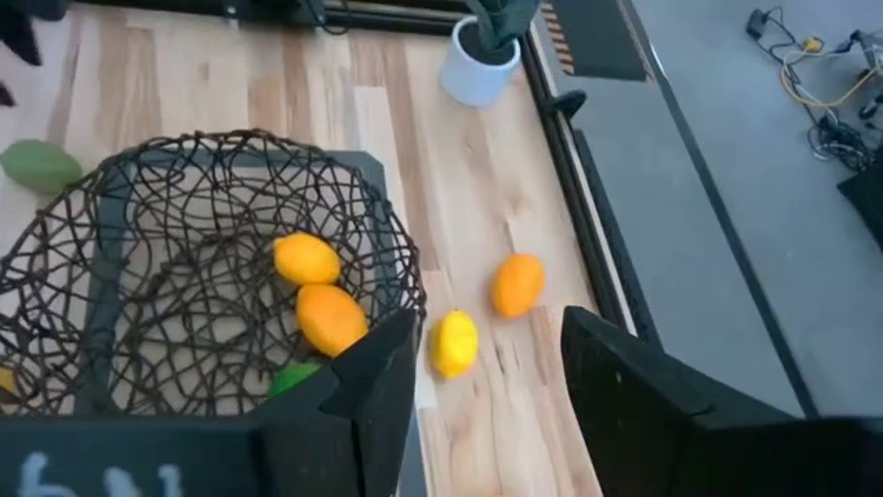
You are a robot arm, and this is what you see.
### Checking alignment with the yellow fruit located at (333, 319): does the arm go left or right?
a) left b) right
a) left

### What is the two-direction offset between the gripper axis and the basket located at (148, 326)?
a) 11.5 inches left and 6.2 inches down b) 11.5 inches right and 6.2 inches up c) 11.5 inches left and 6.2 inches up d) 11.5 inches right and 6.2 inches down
a) 11.5 inches left and 6.2 inches down

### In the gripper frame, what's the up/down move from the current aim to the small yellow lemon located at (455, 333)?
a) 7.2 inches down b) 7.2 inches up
a) 7.2 inches down

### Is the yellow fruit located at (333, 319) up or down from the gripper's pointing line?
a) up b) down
b) down

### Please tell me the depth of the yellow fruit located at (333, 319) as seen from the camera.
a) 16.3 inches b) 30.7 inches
a) 16.3 inches

